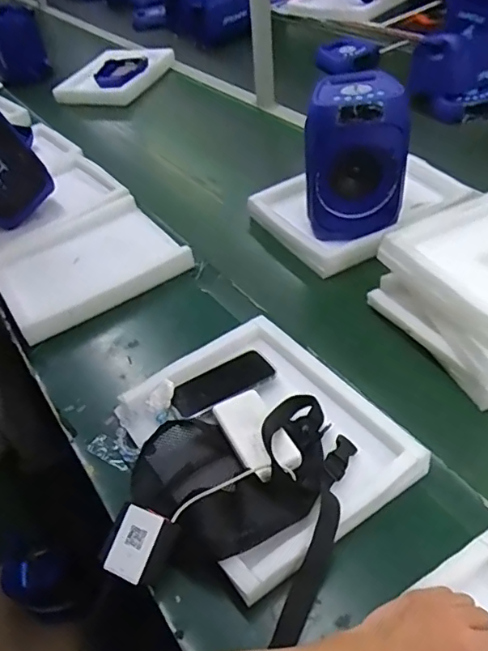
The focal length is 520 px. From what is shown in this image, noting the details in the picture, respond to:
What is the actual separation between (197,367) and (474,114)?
1.057 m

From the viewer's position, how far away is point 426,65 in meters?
1.441

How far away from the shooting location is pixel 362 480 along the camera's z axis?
63.4cm

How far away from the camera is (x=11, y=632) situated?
120.0 cm

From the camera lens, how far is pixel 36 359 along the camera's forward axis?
0.924 m

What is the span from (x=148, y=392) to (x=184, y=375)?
2.48 inches

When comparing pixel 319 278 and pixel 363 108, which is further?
pixel 319 278

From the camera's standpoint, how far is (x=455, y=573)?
540 mm

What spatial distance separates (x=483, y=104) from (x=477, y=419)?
3.128 ft

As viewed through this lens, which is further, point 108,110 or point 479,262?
point 108,110

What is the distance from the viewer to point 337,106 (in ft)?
3.000

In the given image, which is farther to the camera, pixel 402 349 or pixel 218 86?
pixel 218 86

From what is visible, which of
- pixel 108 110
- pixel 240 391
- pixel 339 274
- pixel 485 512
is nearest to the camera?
pixel 485 512

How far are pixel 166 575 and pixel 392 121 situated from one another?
30.55 inches

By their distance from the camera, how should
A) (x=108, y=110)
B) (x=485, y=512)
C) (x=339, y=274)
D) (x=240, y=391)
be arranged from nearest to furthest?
1. (x=485, y=512)
2. (x=240, y=391)
3. (x=339, y=274)
4. (x=108, y=110)

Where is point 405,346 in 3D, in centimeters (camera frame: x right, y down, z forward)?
(27.5, 4.1, 90.7)

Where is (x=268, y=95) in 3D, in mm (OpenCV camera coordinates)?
(67, -660, 1614)

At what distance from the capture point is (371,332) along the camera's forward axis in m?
0.966

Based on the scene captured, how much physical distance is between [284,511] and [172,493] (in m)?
0.158

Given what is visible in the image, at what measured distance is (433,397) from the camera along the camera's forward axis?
85.9 cm

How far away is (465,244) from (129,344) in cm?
57.3

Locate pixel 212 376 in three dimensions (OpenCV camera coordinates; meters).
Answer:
(-0.050, 0.081, 0.799)

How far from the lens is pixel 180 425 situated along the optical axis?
0.723m
